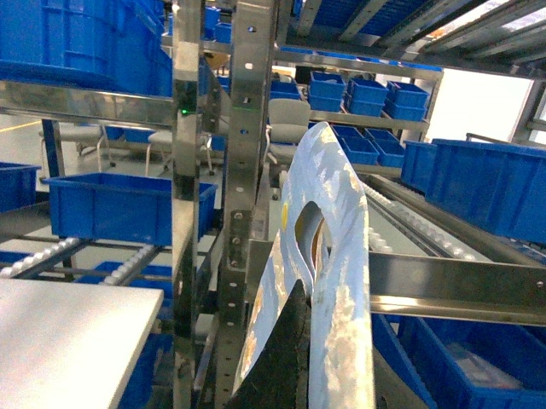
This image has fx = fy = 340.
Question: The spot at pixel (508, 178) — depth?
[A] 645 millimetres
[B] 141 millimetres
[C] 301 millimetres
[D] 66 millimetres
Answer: A

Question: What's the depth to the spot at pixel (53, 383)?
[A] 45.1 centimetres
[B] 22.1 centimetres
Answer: A

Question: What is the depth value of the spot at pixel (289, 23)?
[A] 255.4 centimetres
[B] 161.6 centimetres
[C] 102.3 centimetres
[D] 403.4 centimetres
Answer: C

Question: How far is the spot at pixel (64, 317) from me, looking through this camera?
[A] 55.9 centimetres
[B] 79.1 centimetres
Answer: A

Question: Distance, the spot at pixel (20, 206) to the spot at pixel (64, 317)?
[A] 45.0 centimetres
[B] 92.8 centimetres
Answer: B

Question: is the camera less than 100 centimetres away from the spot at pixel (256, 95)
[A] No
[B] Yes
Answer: B

